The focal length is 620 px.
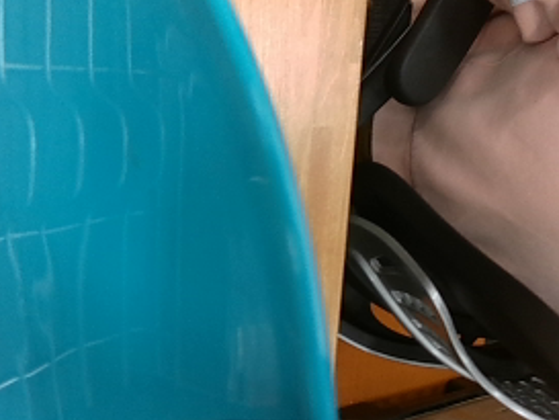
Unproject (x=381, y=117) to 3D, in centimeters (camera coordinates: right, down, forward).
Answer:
(11.5, -10.3, 70.4)

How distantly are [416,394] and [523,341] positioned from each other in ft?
3.19

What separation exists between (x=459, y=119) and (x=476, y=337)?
0.36 m

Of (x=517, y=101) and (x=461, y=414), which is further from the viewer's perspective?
(x=461, y=414)

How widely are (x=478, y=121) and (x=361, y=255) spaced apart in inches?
7.67

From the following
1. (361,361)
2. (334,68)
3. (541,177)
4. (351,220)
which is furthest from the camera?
(361,361)

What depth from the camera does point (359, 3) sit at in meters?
0.43

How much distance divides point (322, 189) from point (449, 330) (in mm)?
229

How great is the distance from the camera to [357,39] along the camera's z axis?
43.8 cm

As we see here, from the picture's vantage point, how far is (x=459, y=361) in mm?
672

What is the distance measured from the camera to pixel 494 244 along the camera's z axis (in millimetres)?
593

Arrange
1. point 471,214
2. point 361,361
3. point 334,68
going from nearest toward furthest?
point 334,68, point 471,214, point 361,361

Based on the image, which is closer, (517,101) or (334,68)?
(334,68)

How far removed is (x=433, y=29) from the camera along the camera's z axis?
0.60 m

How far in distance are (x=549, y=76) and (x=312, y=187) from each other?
0.25m

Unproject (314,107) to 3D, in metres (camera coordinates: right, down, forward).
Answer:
(0.024, -0.071, 0.432)

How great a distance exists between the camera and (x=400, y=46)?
61.5 centimetres

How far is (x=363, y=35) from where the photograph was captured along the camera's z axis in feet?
1.45

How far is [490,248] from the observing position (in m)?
0.60

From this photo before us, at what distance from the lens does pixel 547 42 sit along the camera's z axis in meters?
0.56

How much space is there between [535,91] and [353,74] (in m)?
0.20

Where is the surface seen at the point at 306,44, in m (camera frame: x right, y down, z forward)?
(0.018, -0.111, 0.420)

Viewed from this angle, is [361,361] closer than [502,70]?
No
